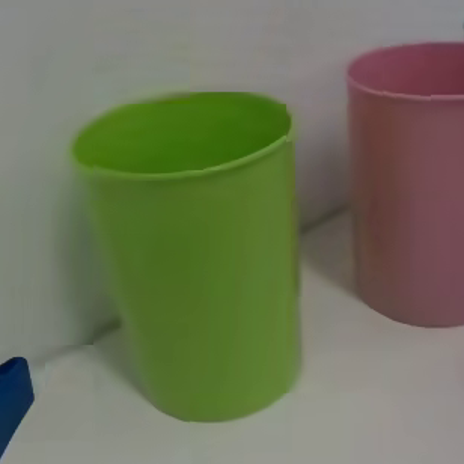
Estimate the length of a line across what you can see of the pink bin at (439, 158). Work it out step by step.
True size ≈ 26.6 cm
Edge pixels: (445, 42), (445, 326)
Apparent size = 326 − 42 = 284 px
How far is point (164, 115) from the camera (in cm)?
49.7
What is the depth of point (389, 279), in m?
0.541
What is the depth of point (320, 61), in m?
0.627
